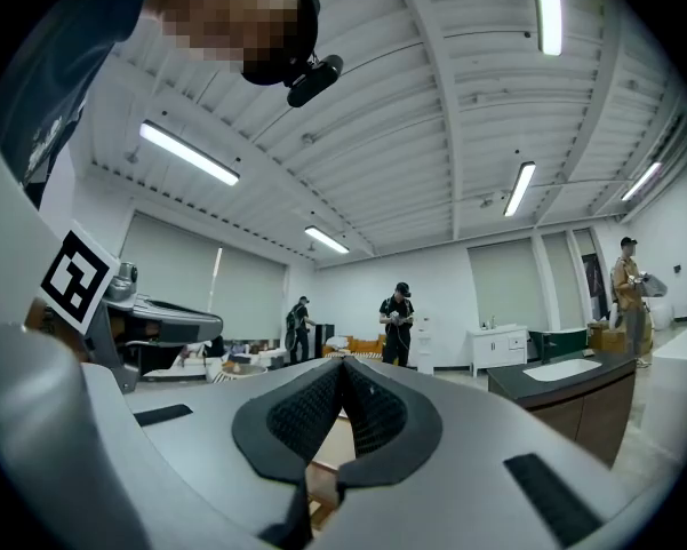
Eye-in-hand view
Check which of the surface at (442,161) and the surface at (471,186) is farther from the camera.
the surface at (471,186)
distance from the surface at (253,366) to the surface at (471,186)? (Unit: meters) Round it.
around 4.0 m
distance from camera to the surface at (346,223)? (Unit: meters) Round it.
around 3.1 m
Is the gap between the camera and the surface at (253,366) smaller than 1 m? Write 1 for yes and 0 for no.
0
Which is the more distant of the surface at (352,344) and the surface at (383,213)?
the surface at (352,344)
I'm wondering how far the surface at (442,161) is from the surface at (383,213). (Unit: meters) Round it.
around 1.3 m
